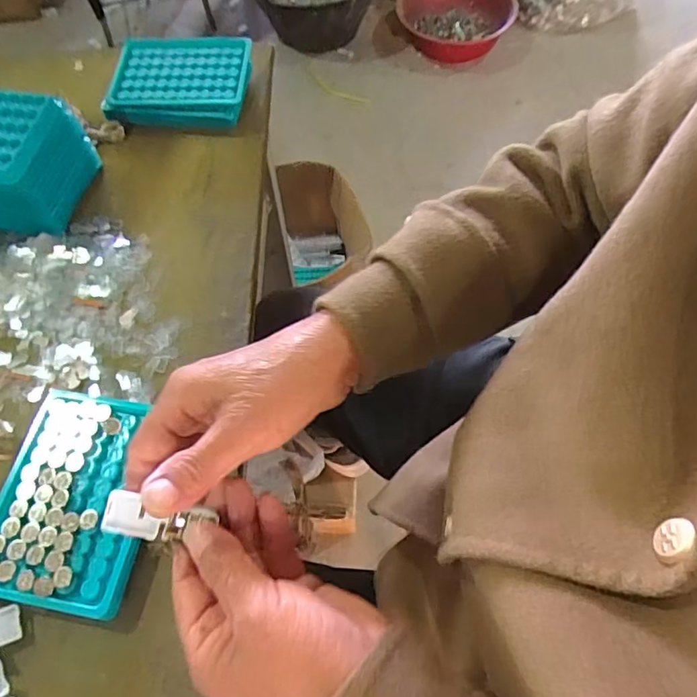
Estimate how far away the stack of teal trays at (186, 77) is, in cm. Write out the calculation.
Endpoints: (111, 79), (248, 87)
True size: about 13.5 cm
Apparent size = sqrt((248 - 111)^2 + (87 - 79)^2) = 137 px
Focal length: about 530 px
Depth = focal length * true size / apparent size = 530 * 13.5 / 137 = 52.2 cm
